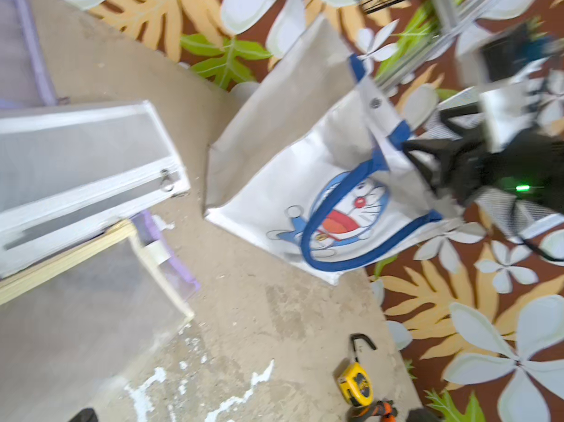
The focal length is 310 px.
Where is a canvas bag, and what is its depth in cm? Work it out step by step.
Position in the image: (316, 189)
Edge pixels: (251, 96), (372, 261)
Size in the image = √((372 - 251)² + (261 - 96)²) = 205 px
Real size ≈ 29.0 cm
Distance from the camera = focal length × real size / size in the image = 310 × 29.0 / 205 = 43.9 cm
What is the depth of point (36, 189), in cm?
25.0
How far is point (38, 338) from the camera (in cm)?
23.8
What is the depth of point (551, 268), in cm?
57.5
